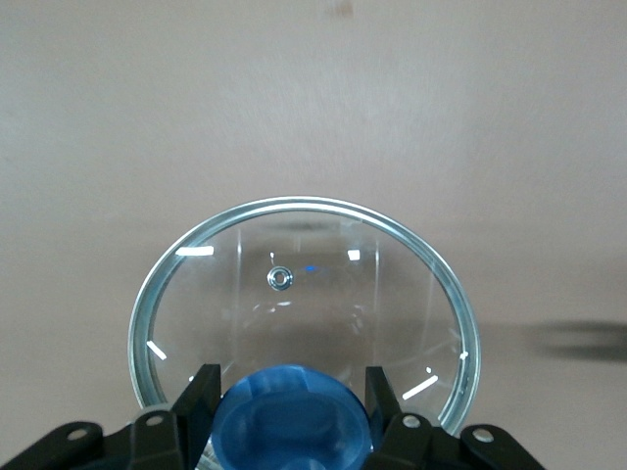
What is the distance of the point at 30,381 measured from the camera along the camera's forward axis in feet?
0.931

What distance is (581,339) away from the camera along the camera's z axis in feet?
0.893

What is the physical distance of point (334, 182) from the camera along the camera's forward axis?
0.259 m

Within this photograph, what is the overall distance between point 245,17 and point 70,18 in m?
0.115

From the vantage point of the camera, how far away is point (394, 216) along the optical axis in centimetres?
26.2

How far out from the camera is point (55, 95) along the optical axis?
253 mm

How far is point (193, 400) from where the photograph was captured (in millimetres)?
127

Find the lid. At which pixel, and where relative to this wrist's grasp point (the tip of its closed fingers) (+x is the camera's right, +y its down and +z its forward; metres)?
(294, 275), offset (-0.004, -0.039, 0.080)

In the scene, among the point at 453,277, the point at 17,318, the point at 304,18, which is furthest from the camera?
the point at 17,318

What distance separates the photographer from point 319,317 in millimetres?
249

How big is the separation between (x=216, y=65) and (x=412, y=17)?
0.131m

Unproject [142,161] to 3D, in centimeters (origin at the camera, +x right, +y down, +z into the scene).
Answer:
(-11.9, -5.4, 25.9)

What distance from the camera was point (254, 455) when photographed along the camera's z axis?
0.436ft

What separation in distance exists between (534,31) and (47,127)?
0.329 m

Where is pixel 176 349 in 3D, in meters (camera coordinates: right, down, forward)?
(-0.094, 0.074, 0.253)

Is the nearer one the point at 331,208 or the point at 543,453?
the point at 331,208

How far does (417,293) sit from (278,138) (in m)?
0.139

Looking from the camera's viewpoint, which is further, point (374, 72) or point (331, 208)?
point (374, 72)
